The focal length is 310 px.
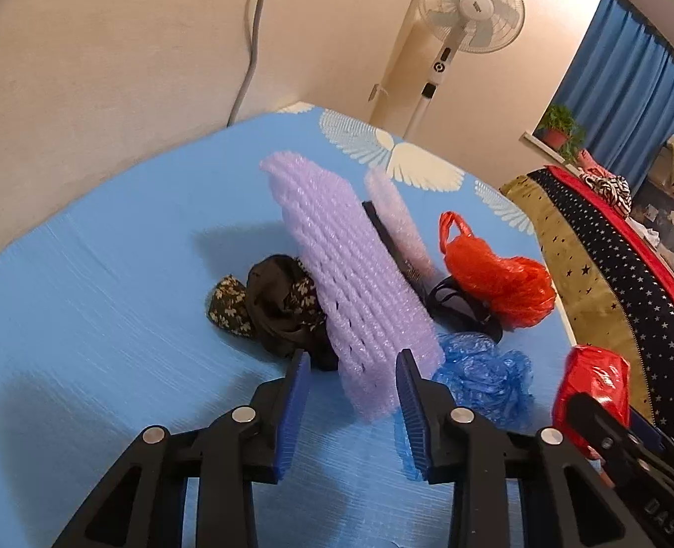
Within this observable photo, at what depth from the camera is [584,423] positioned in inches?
4.02

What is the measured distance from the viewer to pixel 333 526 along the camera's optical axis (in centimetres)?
9.8

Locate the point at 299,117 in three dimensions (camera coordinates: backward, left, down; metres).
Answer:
(-0.455, 0.063, -0.256)

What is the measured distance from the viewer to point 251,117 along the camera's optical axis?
15.32 inches

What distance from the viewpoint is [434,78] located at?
1.072 metres

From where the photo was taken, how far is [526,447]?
60 mm

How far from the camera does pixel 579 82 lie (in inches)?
52.01

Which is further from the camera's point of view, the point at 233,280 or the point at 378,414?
the point at 233,280

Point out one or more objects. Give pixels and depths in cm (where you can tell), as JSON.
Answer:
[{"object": "blue table cover", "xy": [105, 304], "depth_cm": 13.4}, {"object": "crumpled orange plastic bag", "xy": [497, 274], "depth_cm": 18.7}, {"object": "tall lilac foam fruit net", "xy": [348, 274]}]

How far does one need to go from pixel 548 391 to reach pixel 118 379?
289 millimetres

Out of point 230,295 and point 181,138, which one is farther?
point 181,138

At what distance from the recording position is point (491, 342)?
0.617 ft

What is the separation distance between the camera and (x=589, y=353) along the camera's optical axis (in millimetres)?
135

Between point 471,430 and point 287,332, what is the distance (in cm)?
9.7

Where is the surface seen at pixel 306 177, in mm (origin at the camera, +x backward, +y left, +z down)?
(-149, 15, -48)

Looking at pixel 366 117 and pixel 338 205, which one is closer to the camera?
pixel 338 205

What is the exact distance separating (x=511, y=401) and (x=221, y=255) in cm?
21.3

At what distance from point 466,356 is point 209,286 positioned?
167mm
